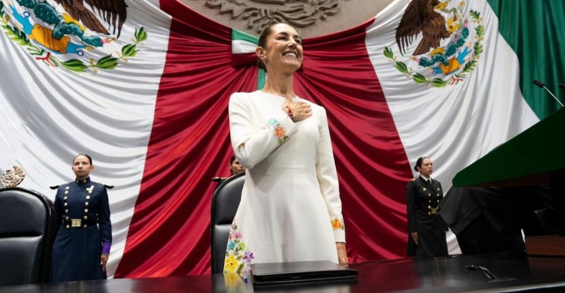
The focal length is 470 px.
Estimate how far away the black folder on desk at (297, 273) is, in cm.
59.1
